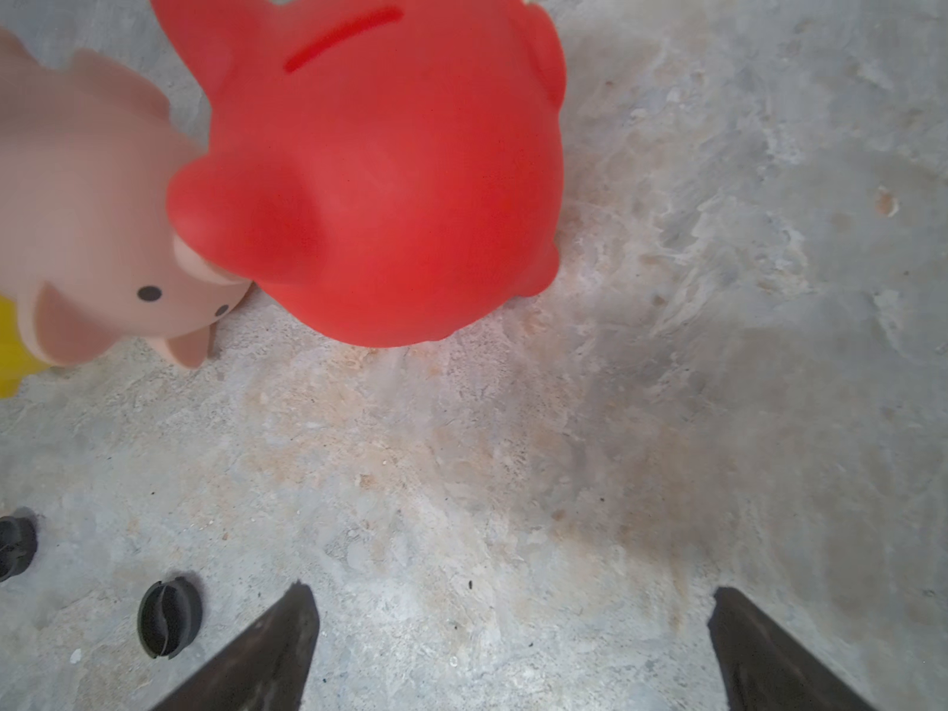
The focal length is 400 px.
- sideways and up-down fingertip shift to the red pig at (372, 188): left by 0.036 metres, up by 0.082 metres
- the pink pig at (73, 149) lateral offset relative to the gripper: left by 0.155 metres
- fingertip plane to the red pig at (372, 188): 0.047 metres
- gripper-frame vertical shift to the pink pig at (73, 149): up by 0.092 metres
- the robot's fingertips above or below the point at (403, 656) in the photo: above
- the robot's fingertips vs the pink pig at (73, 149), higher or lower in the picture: lower
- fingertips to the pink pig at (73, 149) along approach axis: 0.095 metres
